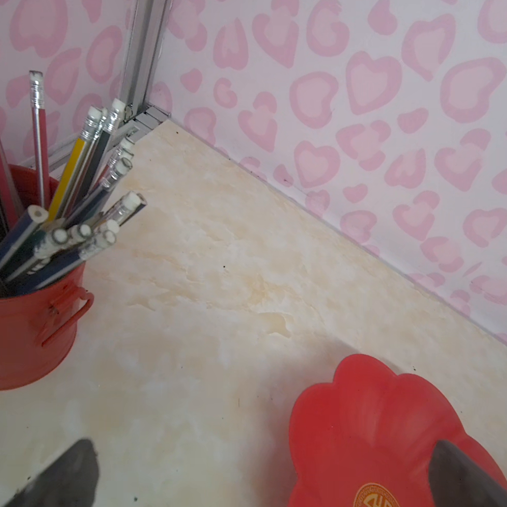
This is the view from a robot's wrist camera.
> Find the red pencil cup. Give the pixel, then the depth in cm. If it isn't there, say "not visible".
(1, 338), 20.0 centimetres
